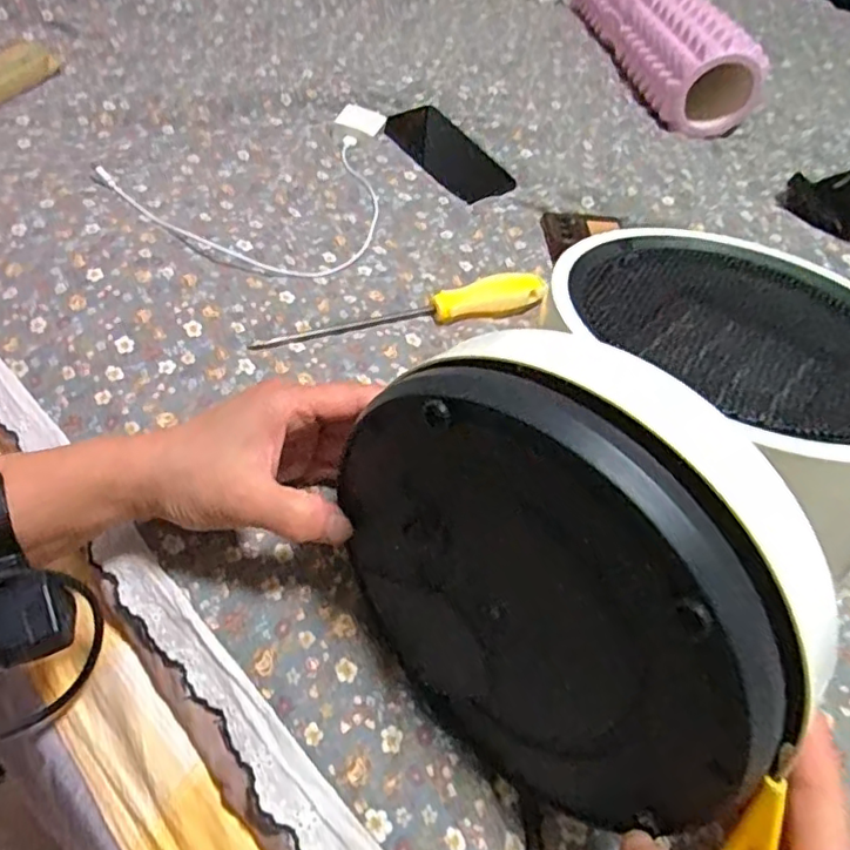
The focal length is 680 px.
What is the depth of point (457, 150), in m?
0.710
